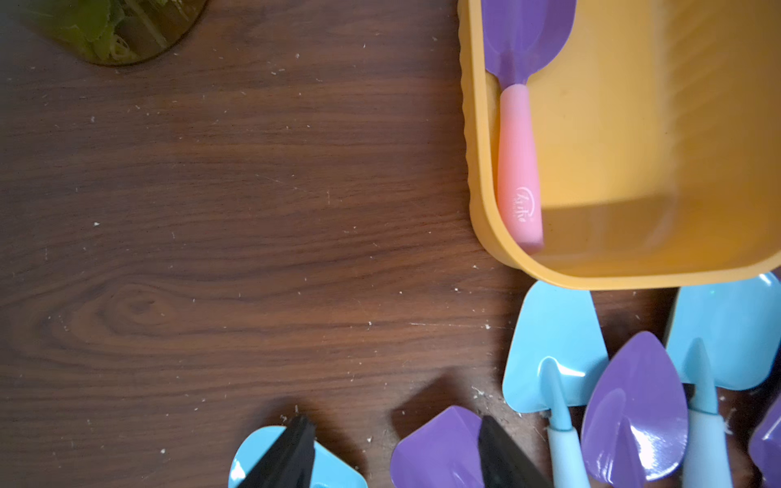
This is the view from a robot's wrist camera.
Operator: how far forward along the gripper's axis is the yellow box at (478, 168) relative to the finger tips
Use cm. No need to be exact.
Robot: 7 cm.
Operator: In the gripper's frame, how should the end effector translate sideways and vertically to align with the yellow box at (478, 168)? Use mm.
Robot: 43 mm to the right; 63 mm up.
